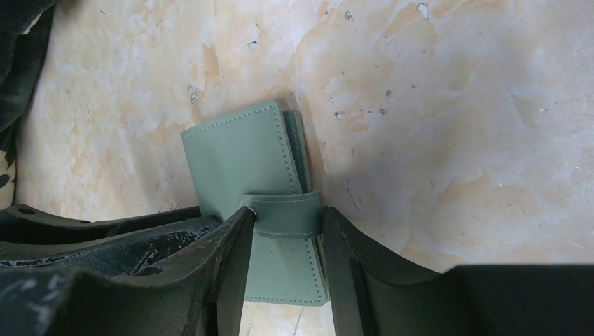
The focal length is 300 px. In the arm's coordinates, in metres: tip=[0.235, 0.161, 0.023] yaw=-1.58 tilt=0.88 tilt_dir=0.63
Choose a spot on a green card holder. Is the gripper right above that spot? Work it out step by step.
Green card holder: at (246, 154)
Going straight down, the gripper lands at: (289, 211)
Offset right in the picture: about -0.026 m
Offset up in the picture: about 0.026 m
Picture right, in the arm's axes = (cos(yaw), sin(yaw)) = (cos(-1.58), sin(-1.58)) = (-0.009, -1.000)
Picture up, in the arm's axes = (-sin(yaw), cos(yaw)) = (1.000, -0.009)
Move = offset right * picture right + offset up * picture up = -0.026 * (-0.009, -1.000) + 0.026 * (1.000, -0.009) = (0.026, 0.026) m
New position = tip + move = (0.235, 0.161) + (0.026, 0.026) = (0.261, 0.187) m
Length of the move = sqrt(0.026^2 + 0.026^2) = 0.037 m
Lined up (within 0.02 m)? 0.037 >= 0.02, so no
